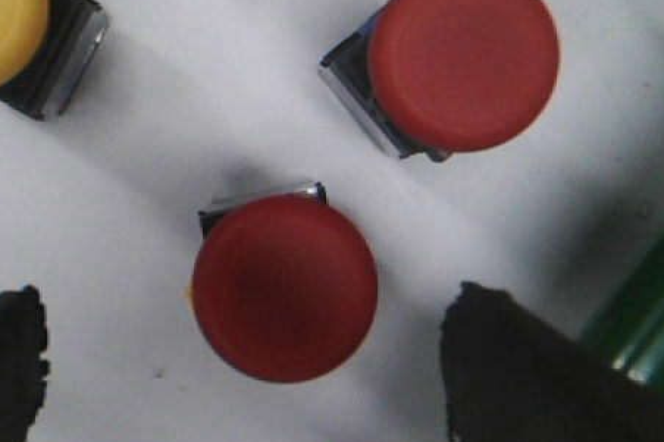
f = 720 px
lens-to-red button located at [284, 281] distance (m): 0.146
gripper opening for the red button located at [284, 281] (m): 0.037
